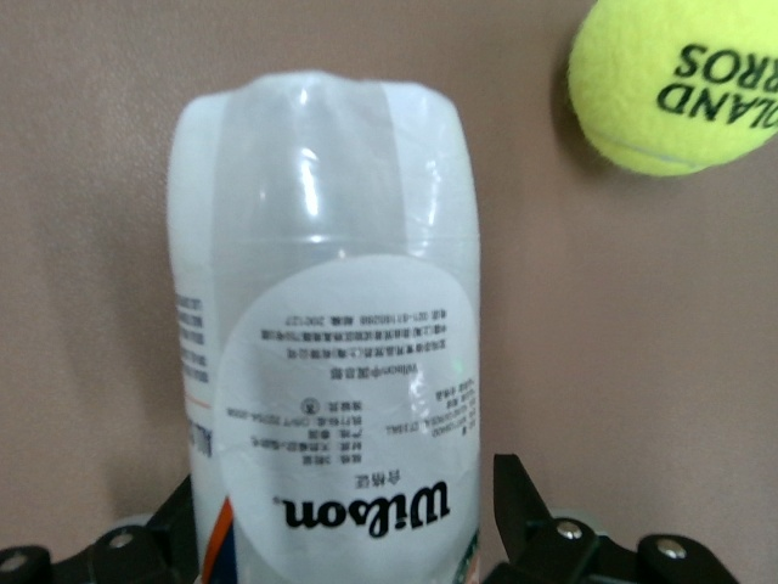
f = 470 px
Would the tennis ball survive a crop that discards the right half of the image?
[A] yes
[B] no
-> [B] no
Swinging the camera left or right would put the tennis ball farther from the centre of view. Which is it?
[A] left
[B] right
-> [A] left
